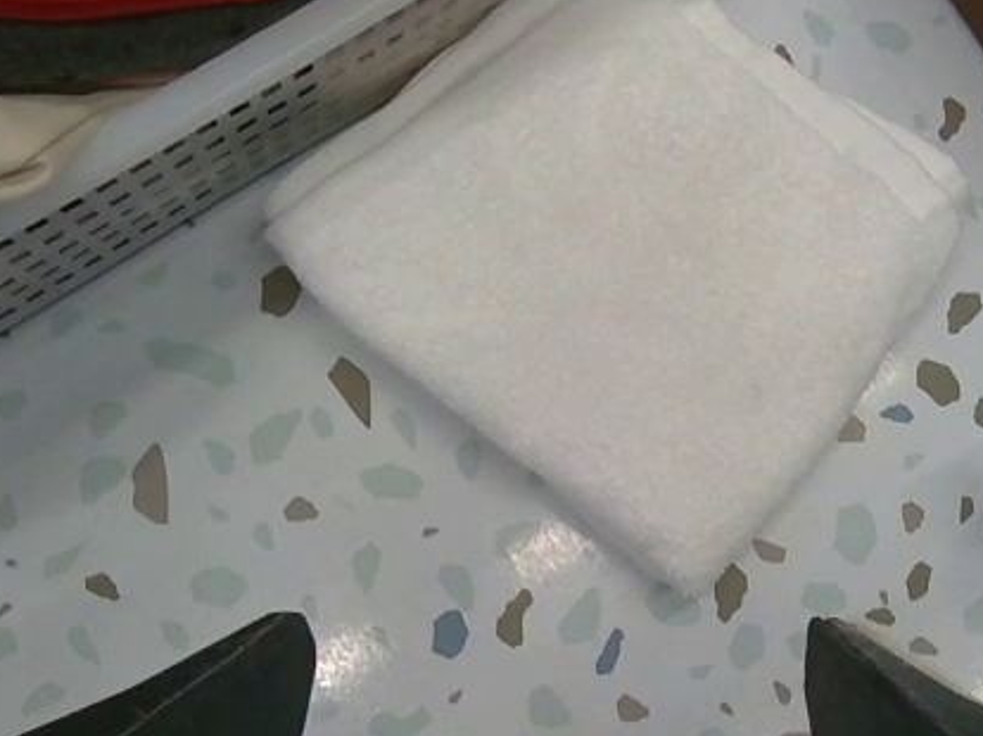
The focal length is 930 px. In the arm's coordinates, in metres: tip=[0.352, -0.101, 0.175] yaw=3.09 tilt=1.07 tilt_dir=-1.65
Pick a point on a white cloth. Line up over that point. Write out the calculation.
White cloth: at (642, 250)
Where the gripper would land: (549, 665)
Error right in the picture ~ 0.028 m
Error up in the picture ~ 0.134 m
Picture right, in the arm's axes = (cos(yaw), sin(yaw)) = (cos(3.09), sin(3.09)) = (-0.999, 0.052)
Picture up, in the arm's axes = (-sin(yaw), cos(yaw)) = (-0.052, -0.999)
Move = error right * picture right + error up * picture up = 0.028 * (-0.999, 0.052) + 0.134 * (-0.052, -0.999) = (-0.035, -0.132) m
Target = tip + move = (0.352, -0.101) + (-0.035, -0.132) = (0.317, -0.233) m
Length of the move = sqrt((-0.035)**2 + (-0.132)**2) = 0.137 m
Lined up already (within 0.02 m)? 0.137 >= 0.02, so no
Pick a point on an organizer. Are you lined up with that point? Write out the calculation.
Organizer: at (297, 58)
Where the gripper would land: (549, 665)
Error right in the picture ~ -0.067 m
Error up in the picture ~ 0.146 m
Picture right, in the arm's axes = (cos(yaw), sin(yaw)) = (cos(3.09), sin(3.09)) = (-0.999, 0.052)
Picture up, in the arm's axes = (-sin(yaw), cos(yaw)) = (-0.052, -0.999)
Move = error right * picture right + error up * picture up = -0.067 * (-0.999, 0.052) + 0.146 * (-0.052, -0.999) = (0.059, -0.149) m
Target = tip + move = (0.352, -0.101) + (0.059, -0.149) = (0.411, -0.250) m
Length of the move = sqrt(0.059**2 + (-0.149)**2) = 0.160 m
Lined up (within 0.02 m)? 0.160 >= 0.02, so no
